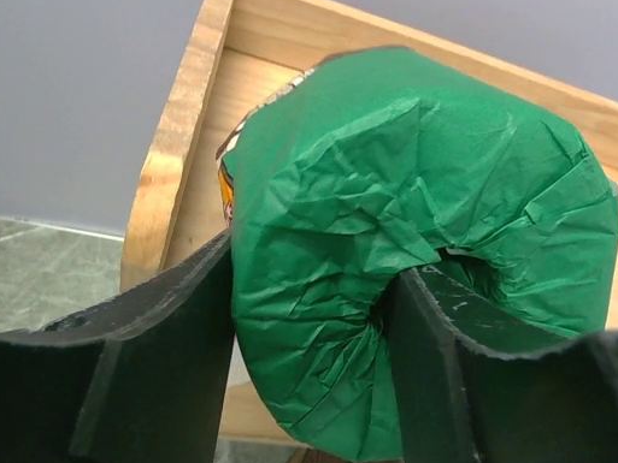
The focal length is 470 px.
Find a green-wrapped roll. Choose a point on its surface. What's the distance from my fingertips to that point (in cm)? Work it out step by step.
Where the fingertips would meet: pixel (313, 240), depth ≈ 14.9 cm
Green-wrapped roll: pixel (430, 218), depth ≈ 10.7 cm
Ahead = object depth − fingertip depth = 10.7 − 14.9 = -4.2 cm
Right of the fingertips ≈ 2.8 cm
Down from the fingertips ≈ -1.0 cm
Straight-line distance = √(ahead² + right² + down²) = √((-4.2)² + 2.8² + (-1.0)²) = 5.1 cm
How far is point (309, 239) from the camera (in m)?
0.10
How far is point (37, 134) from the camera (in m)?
0.52
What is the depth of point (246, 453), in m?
0.56
